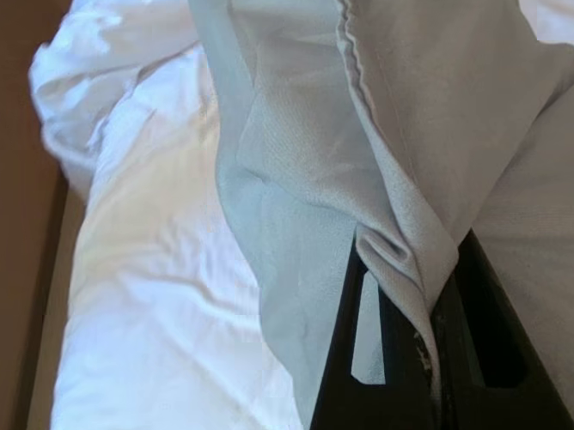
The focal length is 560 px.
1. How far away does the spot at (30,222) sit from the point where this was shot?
183.1 cm
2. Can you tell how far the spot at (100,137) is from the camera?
104.2 cm
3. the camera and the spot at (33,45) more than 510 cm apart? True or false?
False
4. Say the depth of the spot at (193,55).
94.2 cm
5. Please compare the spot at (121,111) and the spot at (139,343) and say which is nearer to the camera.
The spot at (139,343)
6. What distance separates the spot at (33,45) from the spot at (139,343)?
181.0 cm
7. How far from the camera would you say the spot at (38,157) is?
197.4 cm
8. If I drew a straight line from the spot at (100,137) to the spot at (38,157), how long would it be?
105.2 cm
